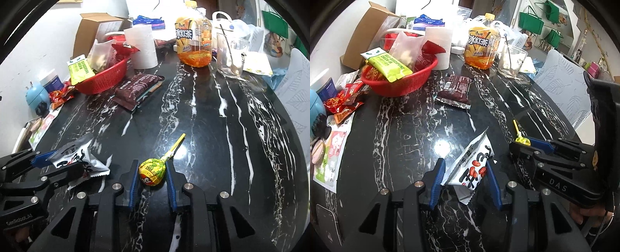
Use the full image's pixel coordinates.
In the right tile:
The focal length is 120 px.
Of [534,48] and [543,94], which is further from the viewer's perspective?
[534,48]

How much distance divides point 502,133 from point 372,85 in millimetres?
242

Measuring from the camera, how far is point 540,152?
119 millimetres

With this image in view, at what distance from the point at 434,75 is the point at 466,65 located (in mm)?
132

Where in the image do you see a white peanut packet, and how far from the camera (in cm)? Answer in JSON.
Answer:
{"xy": [473, 170], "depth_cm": 11.0}

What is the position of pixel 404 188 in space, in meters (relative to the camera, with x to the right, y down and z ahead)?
(-0.073, 0.070, 0.120)

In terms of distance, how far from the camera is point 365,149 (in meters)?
0.13

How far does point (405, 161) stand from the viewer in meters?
0.14

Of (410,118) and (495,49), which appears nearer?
(410,118)

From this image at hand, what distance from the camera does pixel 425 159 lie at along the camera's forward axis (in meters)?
0.15

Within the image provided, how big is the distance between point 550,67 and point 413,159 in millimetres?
791

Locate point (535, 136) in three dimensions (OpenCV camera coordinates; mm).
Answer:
(145, 11, 210)

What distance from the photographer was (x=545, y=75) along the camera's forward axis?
0.53 m

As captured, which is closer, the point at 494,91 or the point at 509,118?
the point at 509,118

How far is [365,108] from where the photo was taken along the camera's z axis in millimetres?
180

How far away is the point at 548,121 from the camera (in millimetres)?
253

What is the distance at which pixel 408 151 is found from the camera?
150mm
